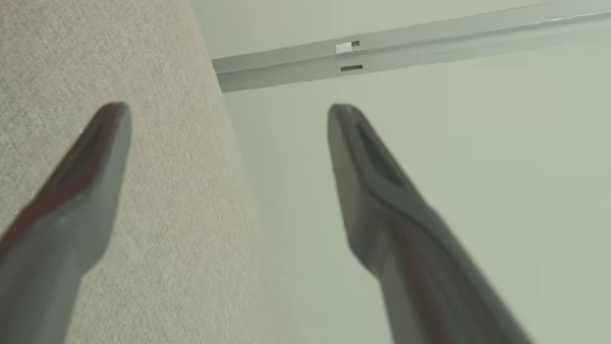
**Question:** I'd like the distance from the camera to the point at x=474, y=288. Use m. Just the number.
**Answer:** 0.076

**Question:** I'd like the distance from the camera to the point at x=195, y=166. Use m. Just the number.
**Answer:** 0.359

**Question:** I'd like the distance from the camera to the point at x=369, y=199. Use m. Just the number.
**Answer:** 0.087

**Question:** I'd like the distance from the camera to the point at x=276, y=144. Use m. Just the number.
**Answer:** 0.919

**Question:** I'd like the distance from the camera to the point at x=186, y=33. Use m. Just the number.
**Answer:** 0.368

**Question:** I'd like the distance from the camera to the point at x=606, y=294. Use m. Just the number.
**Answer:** 1.122

